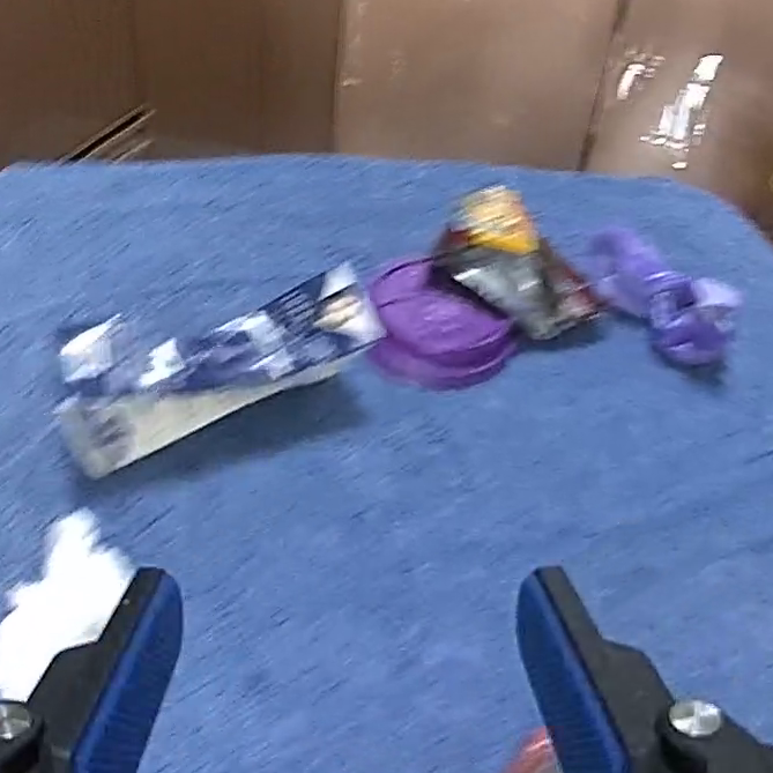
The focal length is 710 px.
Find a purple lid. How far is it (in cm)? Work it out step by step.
Pixel: (435, 337)
Opposite edges: (367, 285), (489, 378)
Span in the image = √((489 − 367)² + (378 − 285)²) = 153 px
Actual span ≈ 7.6 cm
Depth = focal length × actual span ÷ span in the image = 710 × 7.6 ÷ 153 = 35.3 cm
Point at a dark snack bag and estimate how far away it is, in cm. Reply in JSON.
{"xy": [517, 268], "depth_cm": 34.1}
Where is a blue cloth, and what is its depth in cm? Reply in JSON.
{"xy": [764, 541], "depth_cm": 28.1}
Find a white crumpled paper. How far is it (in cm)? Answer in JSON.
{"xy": [53, 609], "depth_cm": 20.8}
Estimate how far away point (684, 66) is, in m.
0.952
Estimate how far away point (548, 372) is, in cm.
34.9
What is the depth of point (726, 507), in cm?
29.3
